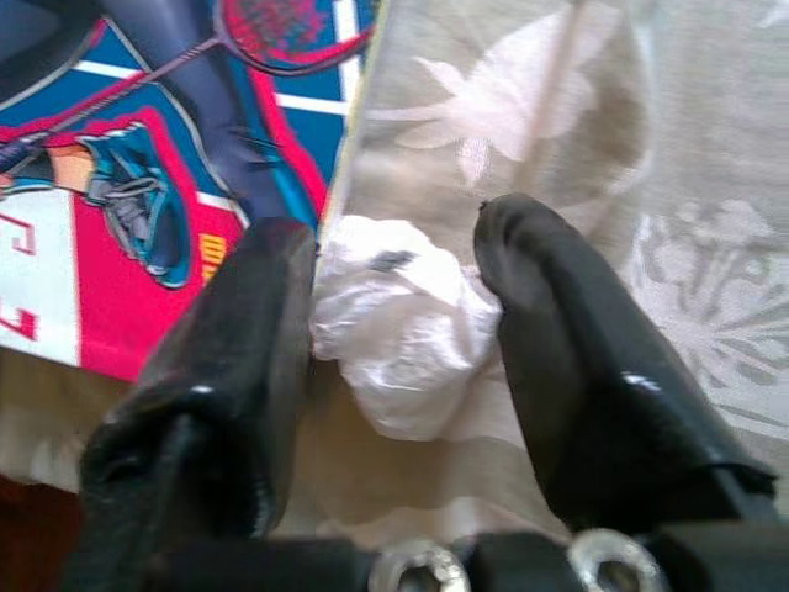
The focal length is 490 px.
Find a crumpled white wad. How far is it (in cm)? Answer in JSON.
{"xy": [402, 322], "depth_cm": 9.7}
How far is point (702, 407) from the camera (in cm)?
6.2
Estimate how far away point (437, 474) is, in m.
0.130
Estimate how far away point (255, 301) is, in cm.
6.7
